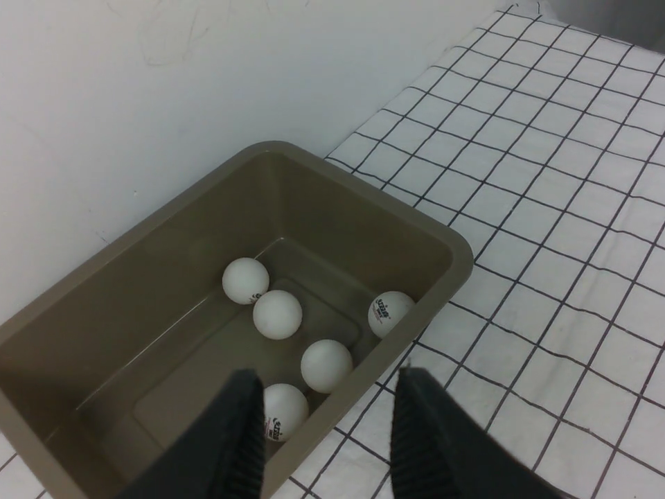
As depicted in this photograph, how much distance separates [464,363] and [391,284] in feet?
0.284

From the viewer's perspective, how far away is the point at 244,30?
494 millimetres

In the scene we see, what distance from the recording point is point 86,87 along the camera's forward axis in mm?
409

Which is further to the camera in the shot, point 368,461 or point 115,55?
point 368,461

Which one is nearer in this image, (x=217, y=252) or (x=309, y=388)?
(x=309, y=388)

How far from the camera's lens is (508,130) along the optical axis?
66.3 centimetres

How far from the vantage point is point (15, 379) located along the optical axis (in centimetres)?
43.3

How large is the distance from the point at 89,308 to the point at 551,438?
34.8cm

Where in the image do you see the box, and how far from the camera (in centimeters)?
[463,258], 44.4 centimeters

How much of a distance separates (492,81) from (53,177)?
49.7cm

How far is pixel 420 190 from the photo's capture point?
61.9 cm

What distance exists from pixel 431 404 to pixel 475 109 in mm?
635

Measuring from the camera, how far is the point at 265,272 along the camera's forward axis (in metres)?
0.536

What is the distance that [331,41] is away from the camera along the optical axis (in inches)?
23.07

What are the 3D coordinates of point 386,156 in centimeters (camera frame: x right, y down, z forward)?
(5.7, -9.7, 65.5)

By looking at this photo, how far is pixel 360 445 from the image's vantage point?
17.86 inches

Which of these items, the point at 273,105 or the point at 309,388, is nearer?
the point at 309,388

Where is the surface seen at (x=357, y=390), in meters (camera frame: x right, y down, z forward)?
(0.015, 0.087, 0.384)
